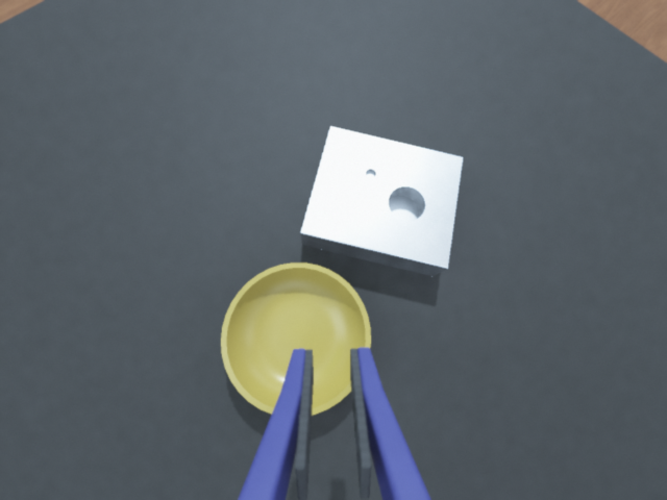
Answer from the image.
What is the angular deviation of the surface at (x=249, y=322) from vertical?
49 degrees.
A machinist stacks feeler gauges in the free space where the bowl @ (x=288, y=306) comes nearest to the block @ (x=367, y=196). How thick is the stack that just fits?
1.6 cm.
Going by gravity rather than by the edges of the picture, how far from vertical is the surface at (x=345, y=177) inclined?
90 degrees.
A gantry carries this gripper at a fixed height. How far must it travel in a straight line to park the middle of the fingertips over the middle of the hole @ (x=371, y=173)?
11.2 cm.
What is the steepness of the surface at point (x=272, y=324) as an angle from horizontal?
0 degrees.
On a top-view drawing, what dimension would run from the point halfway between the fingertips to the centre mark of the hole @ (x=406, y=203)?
10.2 cm.
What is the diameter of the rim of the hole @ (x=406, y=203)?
2.3 cm.
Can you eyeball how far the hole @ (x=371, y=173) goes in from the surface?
0.3 cm.
